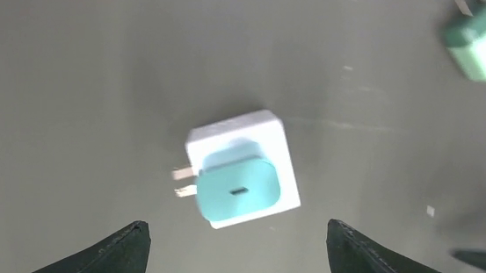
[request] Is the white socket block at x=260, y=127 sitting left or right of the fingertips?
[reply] right
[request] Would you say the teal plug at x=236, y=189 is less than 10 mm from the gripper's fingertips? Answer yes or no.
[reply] no
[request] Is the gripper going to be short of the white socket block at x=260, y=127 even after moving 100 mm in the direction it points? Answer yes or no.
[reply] no
